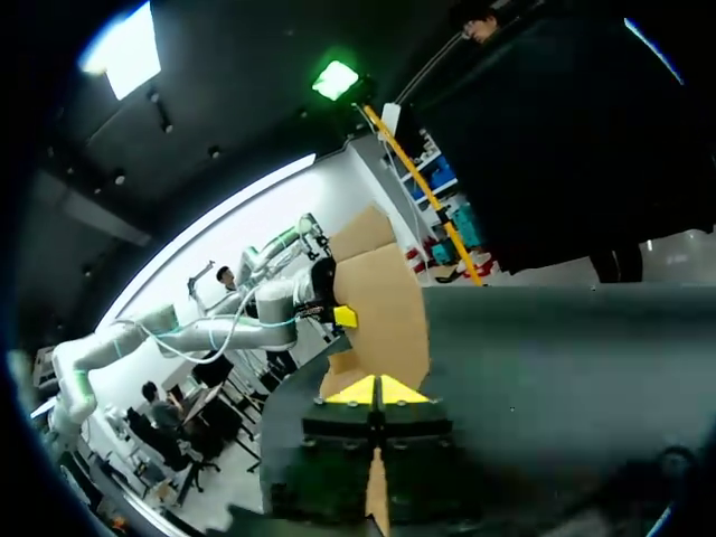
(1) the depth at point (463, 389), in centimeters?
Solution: 31.2
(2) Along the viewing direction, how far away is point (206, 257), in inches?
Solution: 104.4
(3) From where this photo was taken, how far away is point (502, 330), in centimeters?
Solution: 37.2
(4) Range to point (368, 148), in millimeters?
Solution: 3407
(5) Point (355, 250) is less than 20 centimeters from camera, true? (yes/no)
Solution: no
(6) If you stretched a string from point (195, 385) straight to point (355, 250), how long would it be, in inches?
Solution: 121.8
